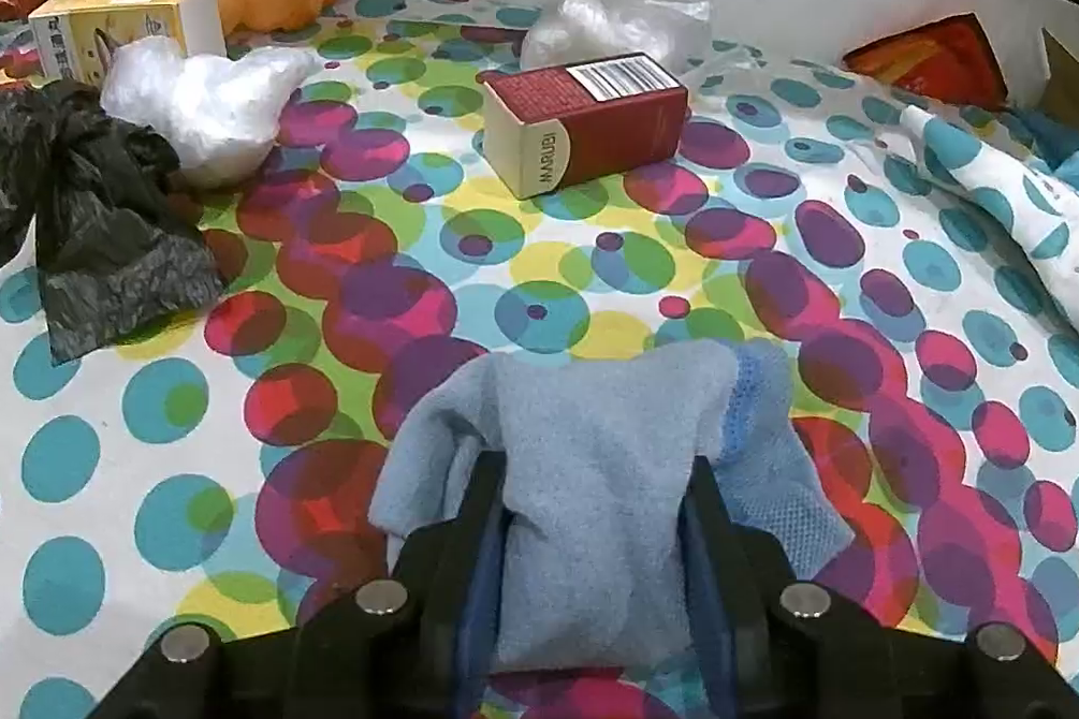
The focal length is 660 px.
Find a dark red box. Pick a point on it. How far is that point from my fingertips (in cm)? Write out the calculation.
Where the fingertips would meet: pixel (592, 477), depth ≈ 12.9 cm
Dark red box: pixel (587, 127), depth ≈ 19.7 cm
Ahead = object depth - fingertip depth = 19.7 - 12.9 = 6.8 cm
Right of the fingertips ≈ -0.1 cm
Down from the fingertips ≈ -8.8 cm
Straight-line distance = √(ahead² + right² + down²) = √(6.8² + (-0.1)² + (-8.8)²) = 11.1 cm
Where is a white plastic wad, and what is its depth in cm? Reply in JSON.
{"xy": [214, 103], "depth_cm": 16.9}
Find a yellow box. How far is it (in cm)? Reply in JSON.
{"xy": [116, 24], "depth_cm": 18.4}
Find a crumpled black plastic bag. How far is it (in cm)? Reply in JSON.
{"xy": [83, 220], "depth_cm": 14.7}
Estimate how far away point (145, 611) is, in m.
0.104
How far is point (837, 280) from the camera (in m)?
0.196
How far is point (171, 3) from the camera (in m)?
0.182
